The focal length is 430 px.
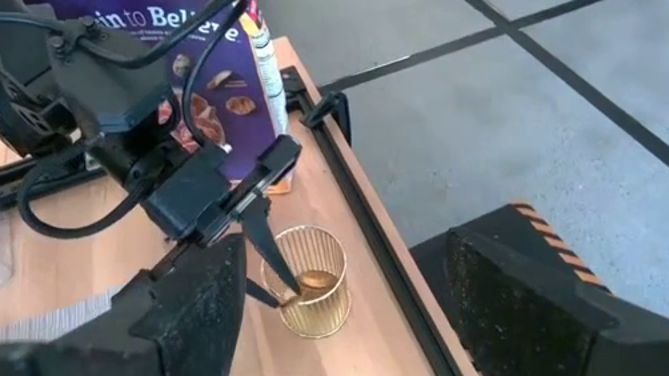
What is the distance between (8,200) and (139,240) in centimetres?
23.1

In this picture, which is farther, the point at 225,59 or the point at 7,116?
the point at 7,116

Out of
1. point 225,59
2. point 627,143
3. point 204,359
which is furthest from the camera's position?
point 627,143

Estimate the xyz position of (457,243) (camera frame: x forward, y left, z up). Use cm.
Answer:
(9.9, -2.7, -1.2)

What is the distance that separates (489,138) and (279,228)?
1.367 meters

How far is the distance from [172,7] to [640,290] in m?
1.488

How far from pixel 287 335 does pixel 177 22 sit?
33.0 centimetres

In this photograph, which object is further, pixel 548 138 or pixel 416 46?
pixel 416 46

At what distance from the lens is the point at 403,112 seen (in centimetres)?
182.0

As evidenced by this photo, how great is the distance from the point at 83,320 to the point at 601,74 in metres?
2.089

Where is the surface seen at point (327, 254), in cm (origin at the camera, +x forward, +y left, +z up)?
(43.9, 0.9, -6.7)

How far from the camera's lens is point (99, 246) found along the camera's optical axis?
0.547m

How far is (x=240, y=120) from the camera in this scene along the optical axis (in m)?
0.466

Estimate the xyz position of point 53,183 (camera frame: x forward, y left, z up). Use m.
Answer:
(0.599, 0.414, 0.007)

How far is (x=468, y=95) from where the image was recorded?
1860 millimetres

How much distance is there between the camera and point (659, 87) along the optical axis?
1821 mm

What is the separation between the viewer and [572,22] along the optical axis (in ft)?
6.949

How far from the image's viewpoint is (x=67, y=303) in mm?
501

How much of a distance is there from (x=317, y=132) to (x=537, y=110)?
1.446 meters

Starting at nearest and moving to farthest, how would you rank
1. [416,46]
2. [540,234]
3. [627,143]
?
1. [540,234]
2. [627,143]
3. [416,46]

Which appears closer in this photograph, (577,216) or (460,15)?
(577,216)

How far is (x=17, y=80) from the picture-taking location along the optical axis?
0.972 feet

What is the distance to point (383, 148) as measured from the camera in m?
1.711
